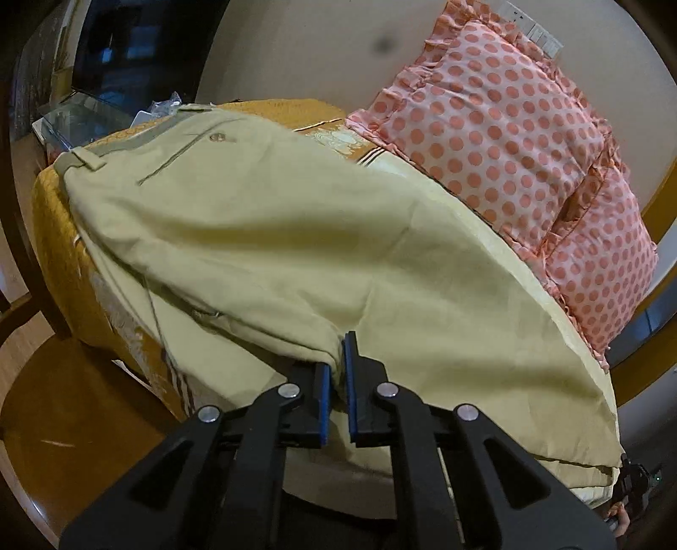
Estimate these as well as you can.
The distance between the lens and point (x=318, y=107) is 45.0 cm.
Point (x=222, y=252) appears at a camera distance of 13.1 cm.
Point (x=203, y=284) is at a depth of 10.3 cm.
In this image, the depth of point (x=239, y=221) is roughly 13.4 cm.
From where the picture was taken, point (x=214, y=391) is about 8.9 cm away.
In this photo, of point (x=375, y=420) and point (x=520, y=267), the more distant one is point (x=520, y=267).
